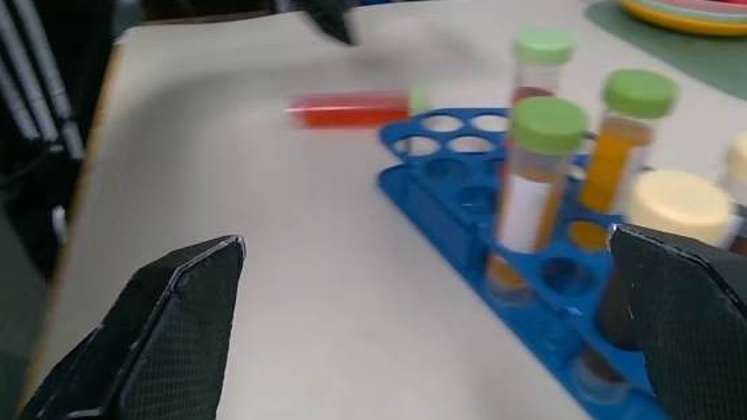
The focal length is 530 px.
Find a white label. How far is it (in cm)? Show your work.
Pixel: (527, 195)
Edge pixels: (505, 210), (541, 219)
Apparent size = √((541 - 505)² + (219 - 210)²) = 37 px
True size ≈ 1.8 cm
Distance from the camera = focal length · true size / apparent size = 530 · 1.8 / 37 = 25.8 cm
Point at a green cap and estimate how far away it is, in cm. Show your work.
Pixel: (548, 124)
Edge pixels: (511, 126), (587, 126)
Apparent size = 587 - 511 = 76 px
True size ≈ 3.4 cm
Distance from the camera = focal length · true size / apparent size = 530 · 3.4 / 76 = 23.7 cm
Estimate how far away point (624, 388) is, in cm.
24.1
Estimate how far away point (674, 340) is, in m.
0.080
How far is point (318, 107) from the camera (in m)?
0.439
